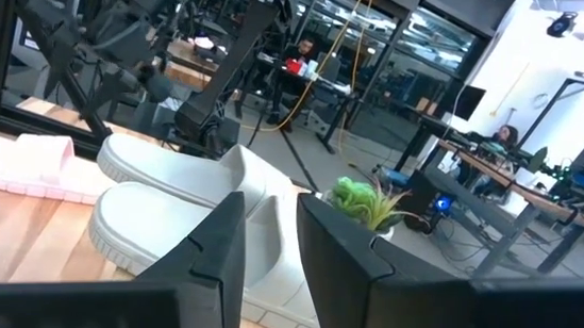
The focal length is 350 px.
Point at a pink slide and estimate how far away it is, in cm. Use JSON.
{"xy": [29, 165], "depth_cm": 48.3}
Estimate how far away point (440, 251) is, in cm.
317.8
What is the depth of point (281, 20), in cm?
63.0
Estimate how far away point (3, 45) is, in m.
0.550
